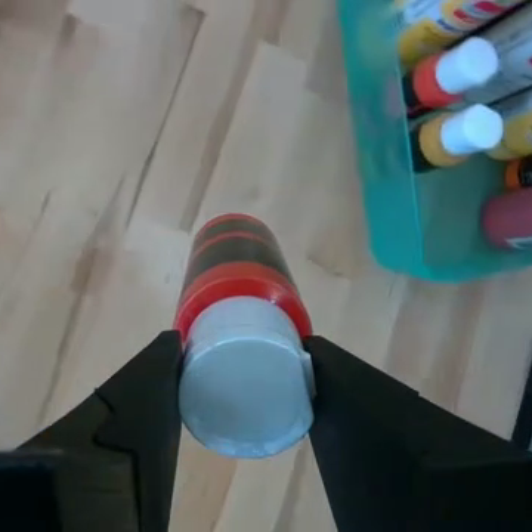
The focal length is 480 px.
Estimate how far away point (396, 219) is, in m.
0.33
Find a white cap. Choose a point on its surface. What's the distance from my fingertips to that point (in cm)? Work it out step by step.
Where the fingertips would meet: pixel (242, 354), depth ~ 11.0 cm
White cap: pixel (247, 383), depth ~ 8.8 cm
Forward = object depth - fingertip depth = 8.8 - 11.0 = -2.2 cm
Right of the fingertips ~ -0.1 cm
Down from the fingertips ~ 0.2 cm
Straight-line distance = sqrt(forward**2 + right**2 + down**2) = sqrt((-2.2)**2 + (-0.1)**2 + 0.2**2) = 2.2 cm
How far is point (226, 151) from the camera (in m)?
0.35
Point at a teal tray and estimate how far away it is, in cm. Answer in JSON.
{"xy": [454, 253], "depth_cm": 39.2}
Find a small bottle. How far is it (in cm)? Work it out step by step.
Position in the image: (454, 71)
Edges: (438, 54), (459, 99)
Size in the image = sqrt((459 - 438)**2 + (99 - 54)**2) = 50 px
Physical size ~ 3.1 cm
Depth = focal length * physical size / size in the image = 480 * 3.1 / 50 = 29.8 cm
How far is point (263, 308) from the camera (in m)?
0.10
